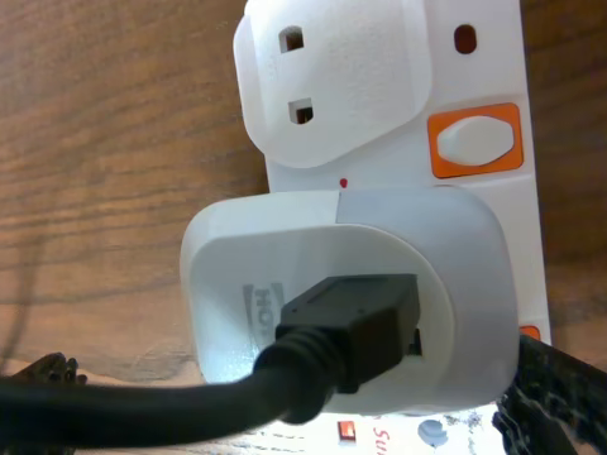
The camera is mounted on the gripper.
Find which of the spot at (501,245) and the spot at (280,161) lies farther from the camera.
My answer is the spot at (280,161).
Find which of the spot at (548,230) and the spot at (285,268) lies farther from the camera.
My answer is the spot at (548,230).
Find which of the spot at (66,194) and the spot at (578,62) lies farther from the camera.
My answer is the spot at (66,194).
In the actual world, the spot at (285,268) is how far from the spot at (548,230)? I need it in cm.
8.4 cm
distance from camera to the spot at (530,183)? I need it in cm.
Close to 10.4 cm.
